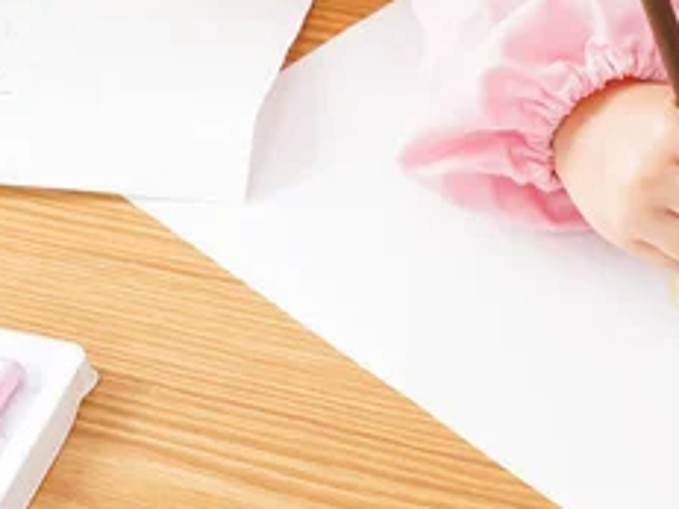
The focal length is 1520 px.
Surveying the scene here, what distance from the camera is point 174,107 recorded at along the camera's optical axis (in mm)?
626

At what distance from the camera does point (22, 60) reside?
0.67 meters

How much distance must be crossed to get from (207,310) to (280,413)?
56 millimetres

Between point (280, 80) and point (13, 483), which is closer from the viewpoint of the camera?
point (13, 483)

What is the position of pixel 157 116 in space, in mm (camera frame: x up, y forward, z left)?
(57, 624, 76)

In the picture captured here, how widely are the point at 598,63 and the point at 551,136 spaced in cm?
3

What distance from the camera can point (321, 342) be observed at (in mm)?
527

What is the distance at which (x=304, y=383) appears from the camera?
0.52 meters

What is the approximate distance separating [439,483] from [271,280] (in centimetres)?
11

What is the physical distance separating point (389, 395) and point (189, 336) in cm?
8

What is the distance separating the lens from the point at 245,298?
0.55m

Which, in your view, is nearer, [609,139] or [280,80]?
[609,139]

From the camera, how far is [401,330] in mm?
525

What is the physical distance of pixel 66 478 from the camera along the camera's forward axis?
50 centimetres

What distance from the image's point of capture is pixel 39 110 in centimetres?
64

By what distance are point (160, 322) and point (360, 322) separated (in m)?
0.07

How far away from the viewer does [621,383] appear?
496mm

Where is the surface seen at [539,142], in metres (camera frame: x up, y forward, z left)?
(0.04, 0.54, -0.07)

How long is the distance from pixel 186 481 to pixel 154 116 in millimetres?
186

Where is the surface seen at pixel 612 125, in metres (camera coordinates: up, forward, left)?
(0.04, 0.53, -0.09)
